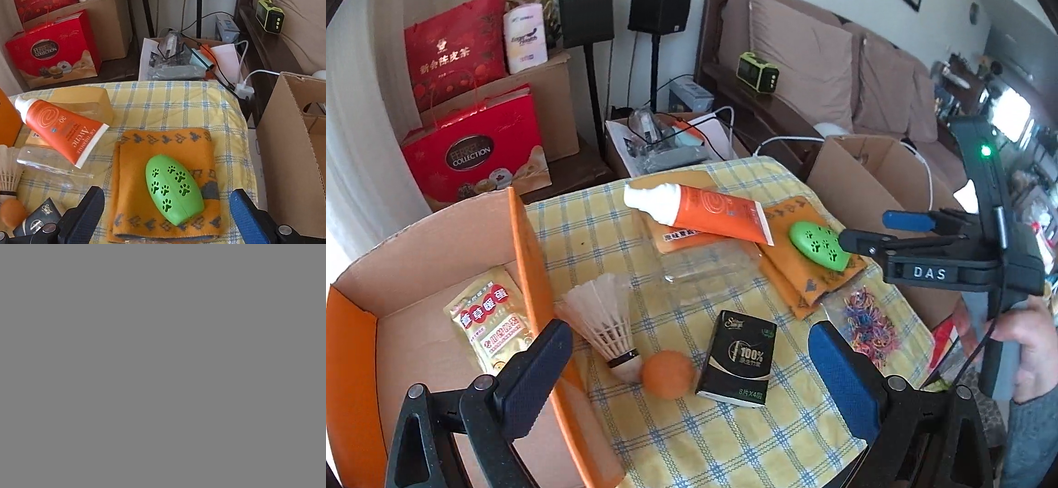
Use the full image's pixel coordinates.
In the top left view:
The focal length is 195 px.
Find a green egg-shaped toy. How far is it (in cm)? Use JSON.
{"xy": [173, 194], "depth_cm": 16.9}
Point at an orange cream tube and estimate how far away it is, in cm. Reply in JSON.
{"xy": [61, 129], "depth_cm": 16.9}
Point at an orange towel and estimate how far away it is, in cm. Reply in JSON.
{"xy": [134, 155], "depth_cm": 21.6}
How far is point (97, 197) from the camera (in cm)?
9.9
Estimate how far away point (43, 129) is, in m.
0.167
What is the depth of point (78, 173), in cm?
22.8
